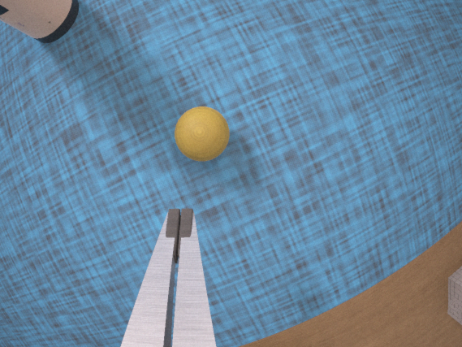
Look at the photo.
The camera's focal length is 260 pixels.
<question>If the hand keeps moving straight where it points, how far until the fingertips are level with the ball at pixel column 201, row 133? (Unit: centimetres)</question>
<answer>5.7 cm.</answer>
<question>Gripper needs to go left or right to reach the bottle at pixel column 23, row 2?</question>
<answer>Left.</answer>
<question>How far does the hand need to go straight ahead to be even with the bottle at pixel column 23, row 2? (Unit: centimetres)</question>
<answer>9.8 cm.</answer>
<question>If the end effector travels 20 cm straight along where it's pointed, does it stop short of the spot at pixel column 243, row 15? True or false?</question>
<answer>False.</answer>
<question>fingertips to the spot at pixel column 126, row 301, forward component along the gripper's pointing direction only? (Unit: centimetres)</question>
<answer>1.4 cm.</answer>
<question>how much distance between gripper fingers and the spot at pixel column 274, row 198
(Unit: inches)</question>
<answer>4.1 in.</answer>
